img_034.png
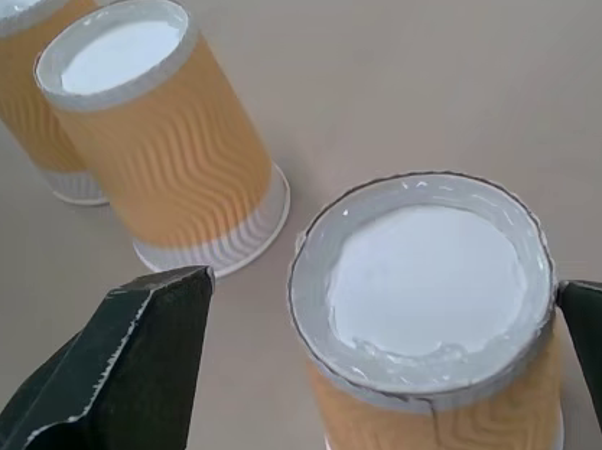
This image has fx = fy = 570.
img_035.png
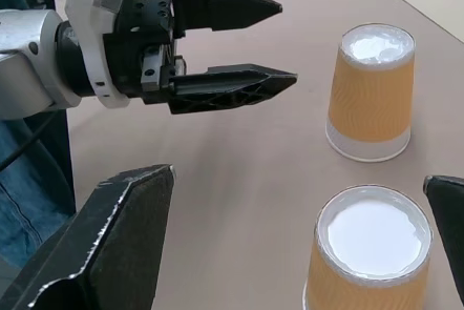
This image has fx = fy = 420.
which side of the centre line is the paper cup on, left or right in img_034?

Left.

